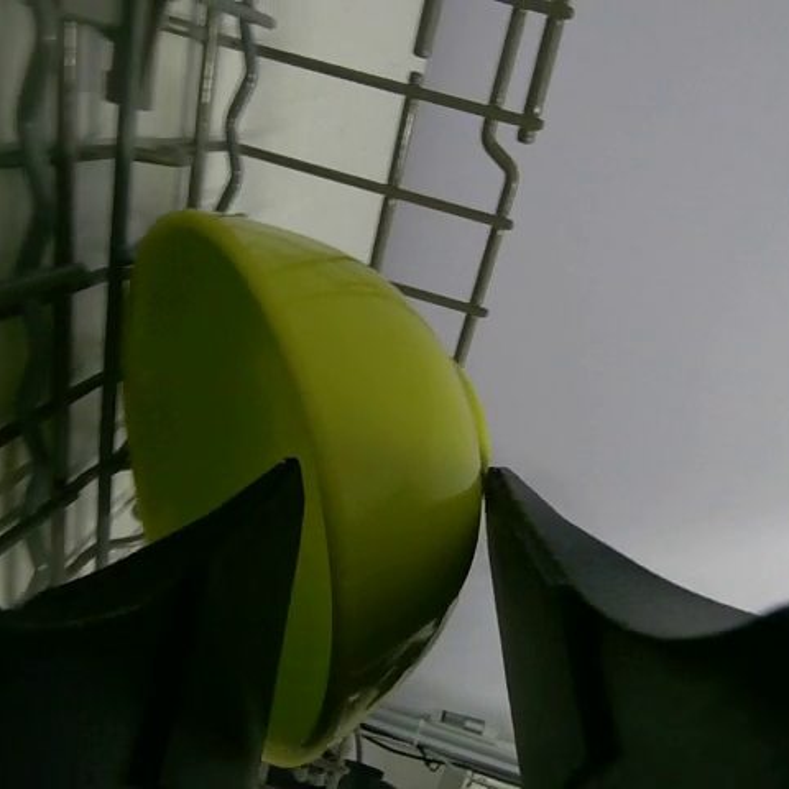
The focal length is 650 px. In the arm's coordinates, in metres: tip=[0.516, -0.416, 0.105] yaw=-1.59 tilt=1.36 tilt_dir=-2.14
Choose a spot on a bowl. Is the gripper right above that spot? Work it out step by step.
Bowl: at (373, 393)
Going straight down, the gripper lands at: (70, 390)
Error right in the picture ≈ 0.012 m
Error up in the picture ≈ 0.037 m
Picture right, in the arm's axes = (cos(yaw), sin(yaw)) = (cos(-1.59), sin(-1.59)) = (-0.019, -1.000)
Picture up, in the arm's axes = (-sin(yaw), cos(yaw)) = (1.000, -0.019)
Move = error right · picture right + error up · picture up = 0.012 · (-0.019, -1.000) + 0.037 · (1.000, -0.019) = (0.037, -0.013) m
Target = tip + move = (0.516, -0.416) + (0.037, -0.013) = (0.553, -0.429) m
Length of the move = √(0.037² + (-0.013)²) = 0.039 m
Lined up (within 0.02 m)? 0.039 ≥ 0.02, so no
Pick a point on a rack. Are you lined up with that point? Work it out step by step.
Rack: at (36, 299)
Going straight down, the gripper lands at: (70, 390)
Error right in the picture ≈ 0.017 m (measured in the arm's xy plane; from this camera angle, the point appears left of the landing spot)
Error up in the picture ≈ 0.024 m
Picture right, in the arm's axes = (cos(yaw), sin(yaw)) = (cos(-1.59), sin(-1.59)) = (-0.019, -1.000)
Picture up, in the arm's axes = (-sin(yaw), cos(yaw)) = (1.000, -0.019)
Move = error right · picture right + error up · picture up = 0.017 · (-0.019, -1.000) + 0.024 · (1.000, -0.019) = (0.024, -0.017) m
Target = tip + move = (0.516, -0.416) + (0.024, -0.017) = (0.540, -0.433) m
Length of the move = √(0.024² + (-0.017)²) = 0.029 m
Lined up (within 0.02 m)? 0.029 ≥ 0.02, so no
